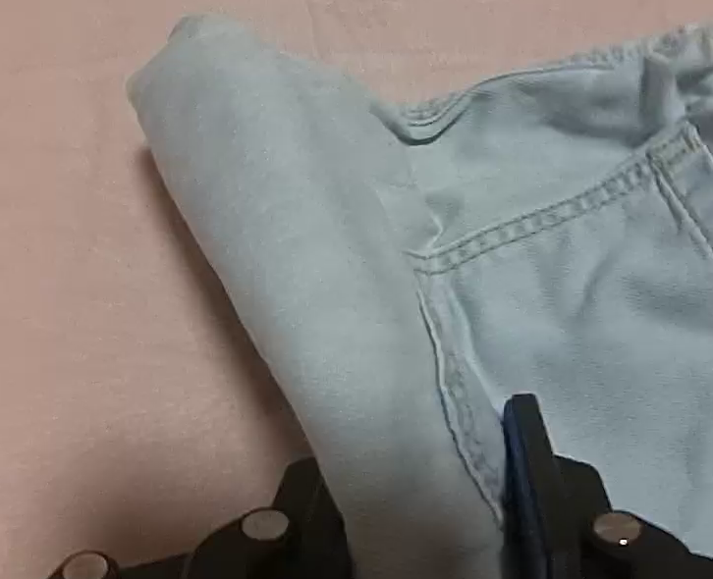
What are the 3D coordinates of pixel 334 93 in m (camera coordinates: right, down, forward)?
(-0.006, -0.047, 0.140)

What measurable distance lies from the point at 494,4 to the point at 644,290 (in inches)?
7.55

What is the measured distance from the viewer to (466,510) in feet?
0.31

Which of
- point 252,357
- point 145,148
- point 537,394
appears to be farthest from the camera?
point 145,148

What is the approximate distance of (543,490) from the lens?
8.6 cm

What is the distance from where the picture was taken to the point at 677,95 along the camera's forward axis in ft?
0.45

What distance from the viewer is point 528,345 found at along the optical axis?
0.13 metres

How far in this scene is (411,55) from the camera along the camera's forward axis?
229 millimetres

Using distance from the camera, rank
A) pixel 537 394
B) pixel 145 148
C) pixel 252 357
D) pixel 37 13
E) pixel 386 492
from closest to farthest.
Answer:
pixel 386 492 → pixel 537 394 → pixel 252 357 → pixel 145 148 → pixel 37 13

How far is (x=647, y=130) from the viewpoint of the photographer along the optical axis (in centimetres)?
14.2

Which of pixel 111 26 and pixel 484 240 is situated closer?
pixel 484 240

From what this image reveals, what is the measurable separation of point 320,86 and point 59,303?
0.09 meters

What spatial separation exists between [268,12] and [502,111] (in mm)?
131

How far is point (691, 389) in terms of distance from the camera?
0.404 ft

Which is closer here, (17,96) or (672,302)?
(672,302)

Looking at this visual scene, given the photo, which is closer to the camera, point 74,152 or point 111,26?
point 74,152

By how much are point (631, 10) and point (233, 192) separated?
11.06 inches

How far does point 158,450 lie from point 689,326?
13.0 centimetres

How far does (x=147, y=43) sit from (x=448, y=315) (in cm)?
16.7

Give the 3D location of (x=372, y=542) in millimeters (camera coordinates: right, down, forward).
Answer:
(2, 39, 88)

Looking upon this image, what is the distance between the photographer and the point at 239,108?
0.12 m

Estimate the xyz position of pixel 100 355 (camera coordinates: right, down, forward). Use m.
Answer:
(-0.067, 0.017, 0.147)

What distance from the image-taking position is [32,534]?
0.395 feet
